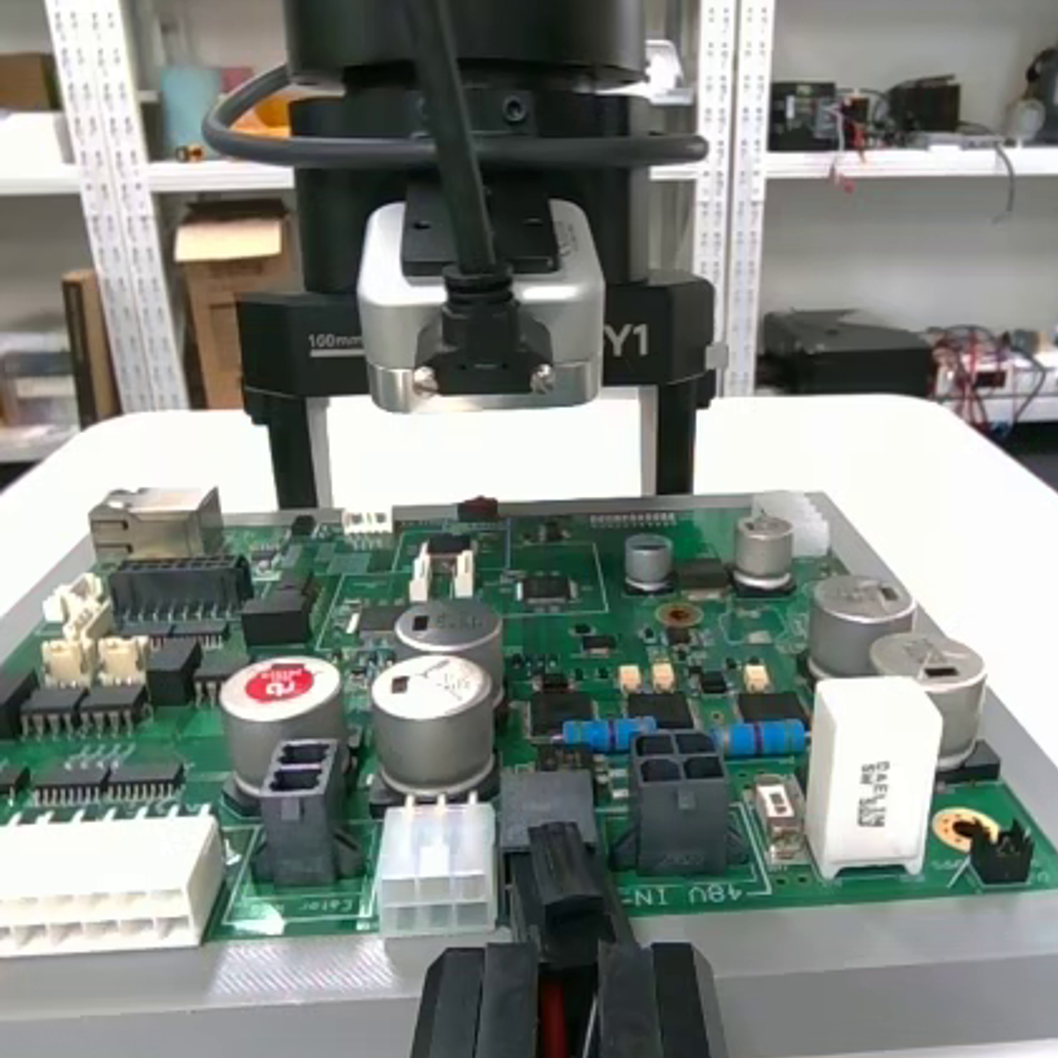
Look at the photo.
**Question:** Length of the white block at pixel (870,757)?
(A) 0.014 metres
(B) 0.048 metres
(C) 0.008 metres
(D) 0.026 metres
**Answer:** D

